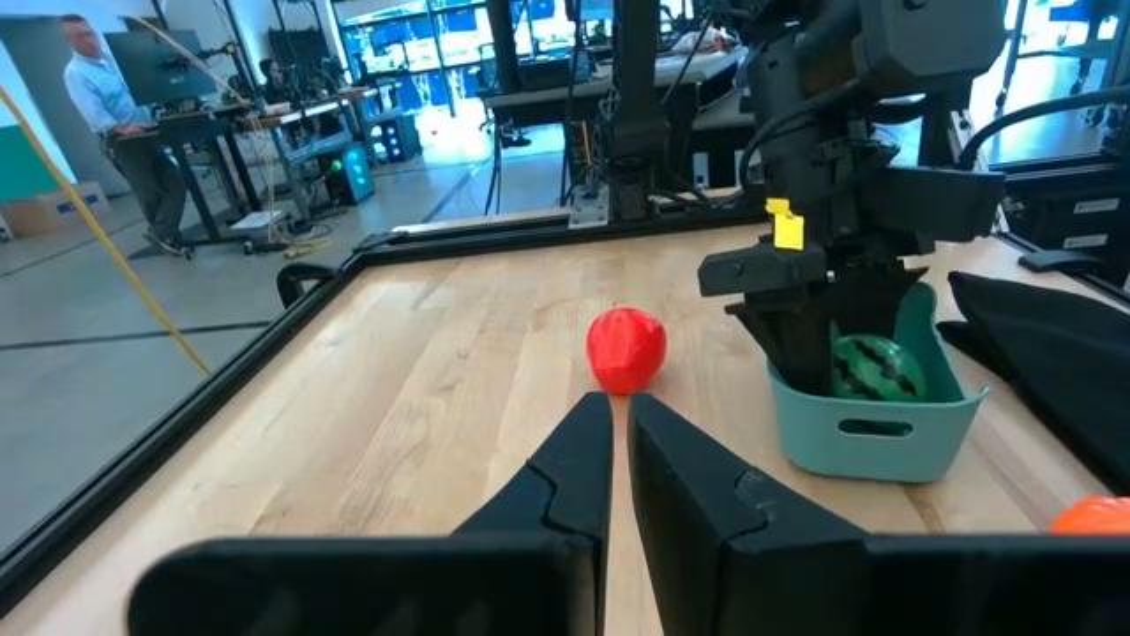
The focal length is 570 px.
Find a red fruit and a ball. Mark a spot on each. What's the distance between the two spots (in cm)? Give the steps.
Red fruit: at (625, 343), depth ≈ 40.8 cm
Ball: at (876, 370), depth ≈ 31.4 cm
Gap across the image ≈ 13.0 cm
Depth gap = 40.8 - 31.4 = 9.4 cm
Straight-line distance = sqrt(gap across the image^2 + depth gap^2) = sqrt(13.0^2 + 9.4^2) = 16.0 cm
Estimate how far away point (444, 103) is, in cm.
473.2
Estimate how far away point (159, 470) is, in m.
0.422
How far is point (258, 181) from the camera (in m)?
4.531
